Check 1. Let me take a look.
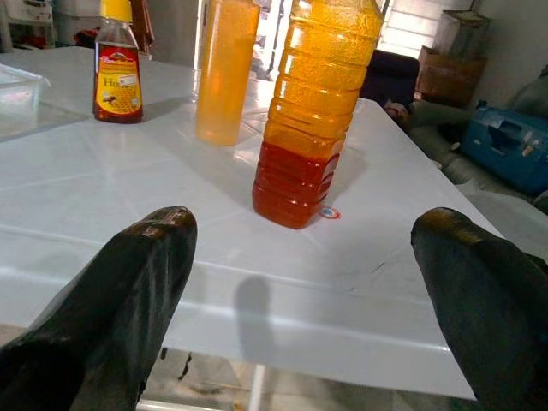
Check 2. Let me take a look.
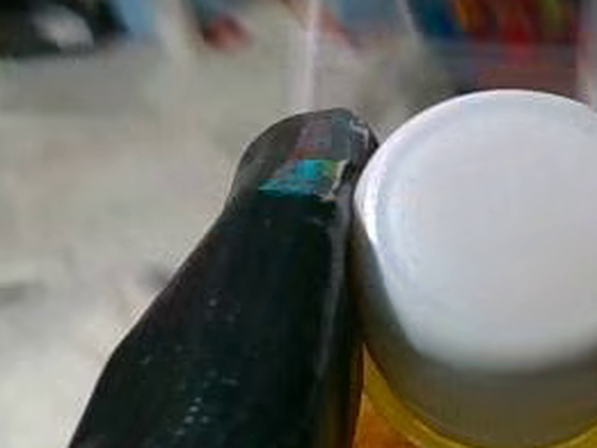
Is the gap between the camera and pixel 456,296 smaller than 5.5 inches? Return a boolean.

True

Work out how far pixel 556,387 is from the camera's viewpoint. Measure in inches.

2.8

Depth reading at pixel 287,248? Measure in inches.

2.5

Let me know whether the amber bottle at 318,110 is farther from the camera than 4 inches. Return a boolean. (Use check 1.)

True

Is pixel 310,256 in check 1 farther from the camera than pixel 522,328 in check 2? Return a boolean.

True

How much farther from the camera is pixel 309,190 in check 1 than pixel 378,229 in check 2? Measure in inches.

7.4

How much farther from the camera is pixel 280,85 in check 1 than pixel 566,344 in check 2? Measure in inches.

6.9

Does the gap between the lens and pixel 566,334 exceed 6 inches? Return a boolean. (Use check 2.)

False

